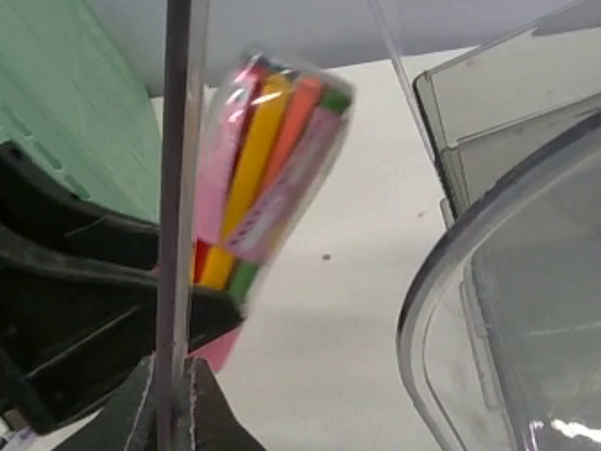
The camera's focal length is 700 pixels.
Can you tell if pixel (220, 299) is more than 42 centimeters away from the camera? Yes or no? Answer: No.
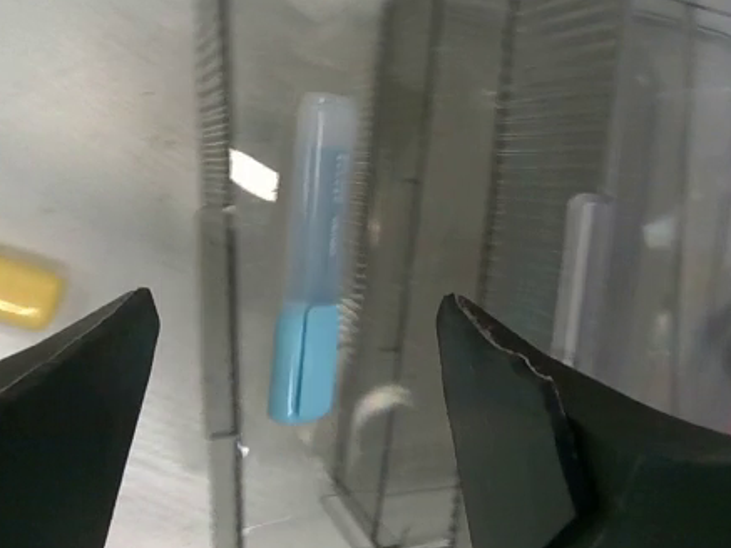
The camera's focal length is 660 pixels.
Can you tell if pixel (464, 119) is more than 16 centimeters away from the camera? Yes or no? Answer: Yes.
